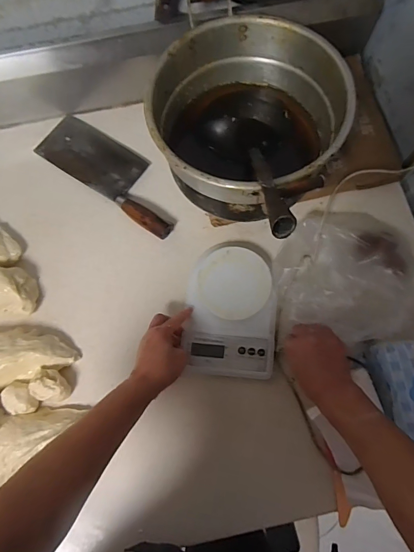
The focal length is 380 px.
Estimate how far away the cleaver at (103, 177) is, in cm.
65.4
